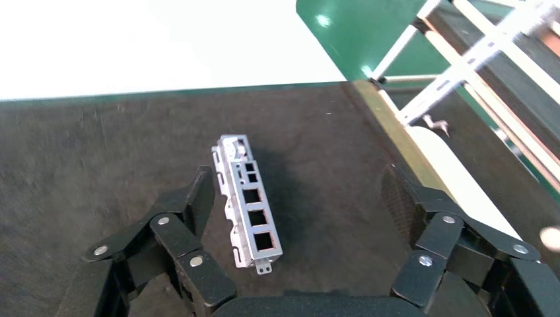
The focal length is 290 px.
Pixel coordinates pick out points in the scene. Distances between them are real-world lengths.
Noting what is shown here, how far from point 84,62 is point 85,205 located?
0.235m

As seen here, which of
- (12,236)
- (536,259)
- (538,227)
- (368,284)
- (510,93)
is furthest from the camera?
(538,227)

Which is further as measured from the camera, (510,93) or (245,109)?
(510,93)

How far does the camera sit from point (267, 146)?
0.325 m

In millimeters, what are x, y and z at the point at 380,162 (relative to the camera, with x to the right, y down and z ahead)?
(131, 1, 379)

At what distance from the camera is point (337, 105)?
40.8 centimetres

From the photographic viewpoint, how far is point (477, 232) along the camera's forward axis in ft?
0.335

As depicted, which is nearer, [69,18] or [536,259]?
[536,259]

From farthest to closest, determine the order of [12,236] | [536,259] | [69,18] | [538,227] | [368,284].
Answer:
[538,227]
[69,18]
[368,284]
[12,236]
[536,259]

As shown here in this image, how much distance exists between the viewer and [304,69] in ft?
2.003

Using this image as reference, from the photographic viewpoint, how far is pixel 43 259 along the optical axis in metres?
0.197

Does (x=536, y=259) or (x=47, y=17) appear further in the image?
(x=47, y=17)

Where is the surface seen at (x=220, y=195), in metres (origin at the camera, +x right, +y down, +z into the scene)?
(-0.057, 0.032, 0.272)

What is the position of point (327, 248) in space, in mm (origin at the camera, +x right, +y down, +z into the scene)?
(47, 87, 288)

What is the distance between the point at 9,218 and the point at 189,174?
13.0 cm

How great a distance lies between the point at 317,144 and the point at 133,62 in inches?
11.14

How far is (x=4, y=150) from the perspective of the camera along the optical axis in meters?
0.222

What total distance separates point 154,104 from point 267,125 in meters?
0.124

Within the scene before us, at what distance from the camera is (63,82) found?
1.107 ft

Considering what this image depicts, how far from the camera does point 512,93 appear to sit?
0.797m

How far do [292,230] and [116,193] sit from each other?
0.160m

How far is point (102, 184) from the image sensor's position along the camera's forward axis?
0.774 ft

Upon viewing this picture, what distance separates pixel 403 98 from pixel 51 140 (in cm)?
130.0
